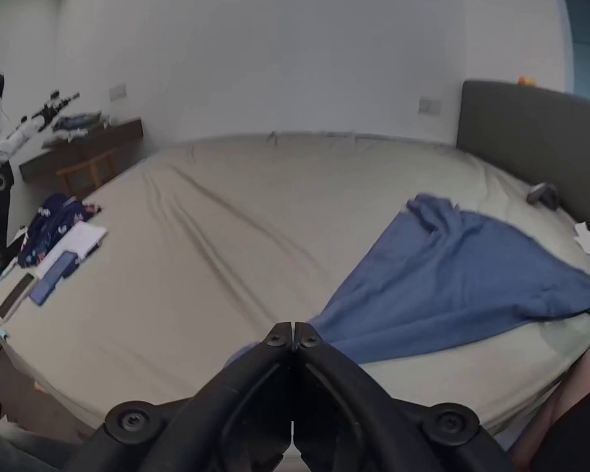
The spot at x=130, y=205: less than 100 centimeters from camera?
Yes
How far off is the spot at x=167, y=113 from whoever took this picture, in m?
~1.235 meters
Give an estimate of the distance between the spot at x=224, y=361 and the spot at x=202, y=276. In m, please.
~0.156 meters
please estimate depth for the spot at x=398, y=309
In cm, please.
~29.2 centimeters
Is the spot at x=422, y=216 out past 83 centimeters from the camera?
No
